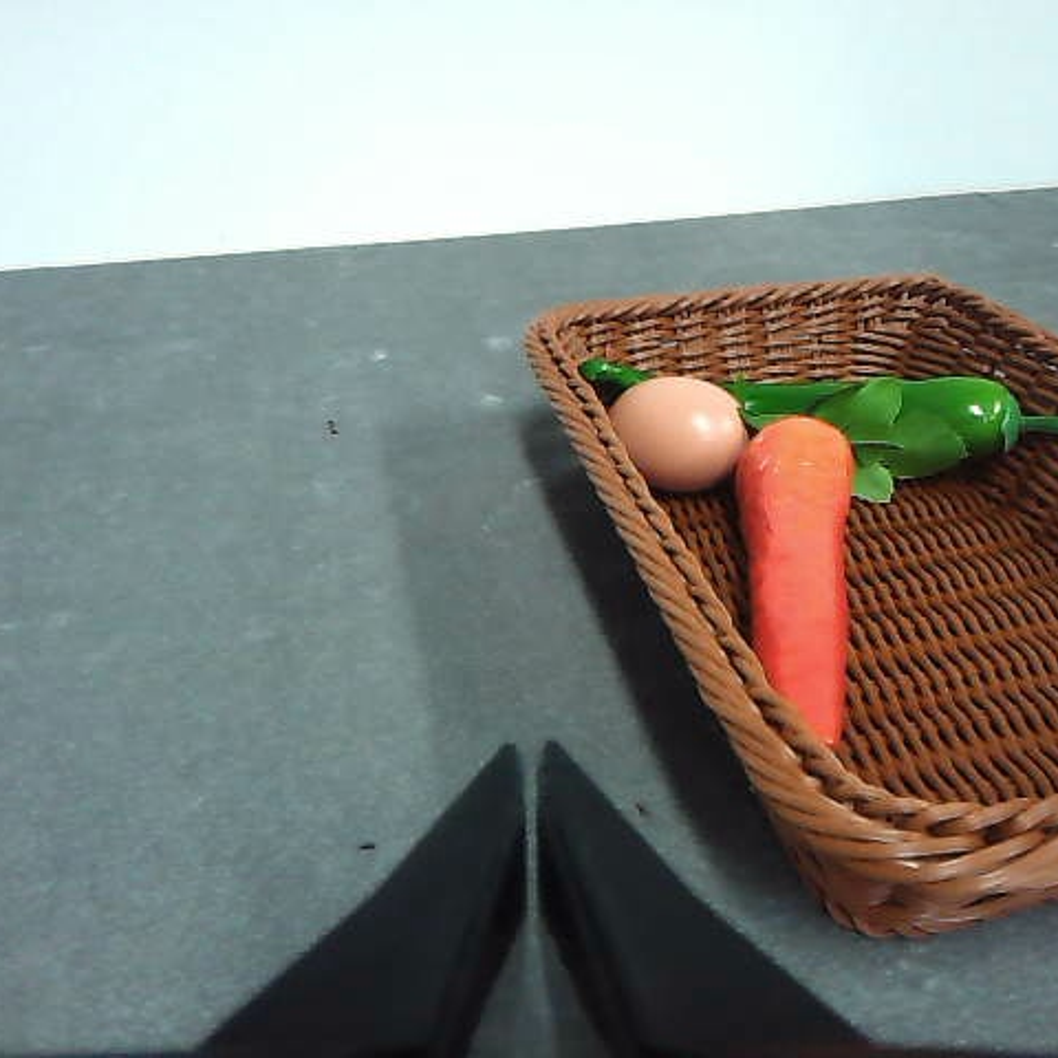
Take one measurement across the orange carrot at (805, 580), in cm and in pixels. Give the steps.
Physical size: about 2.8 cm
Edges: (751, 579), (845, 582)
Size in pixels = sqrt((845 - 751)^2 + (582 - 579)^2) = 94 px
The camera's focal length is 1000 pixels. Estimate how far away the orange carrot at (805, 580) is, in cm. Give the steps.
Depth = focal length * physical size / size in pixels = 1000 * 2.8 / 94 = 29.8 cm
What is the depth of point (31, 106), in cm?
62.2
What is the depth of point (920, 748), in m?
0.277
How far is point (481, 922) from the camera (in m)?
0.085
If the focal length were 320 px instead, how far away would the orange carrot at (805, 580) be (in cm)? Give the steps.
Depth = focal length * physical size / size in pixels = 320 * 2.8 / 94 = 9.5 cm
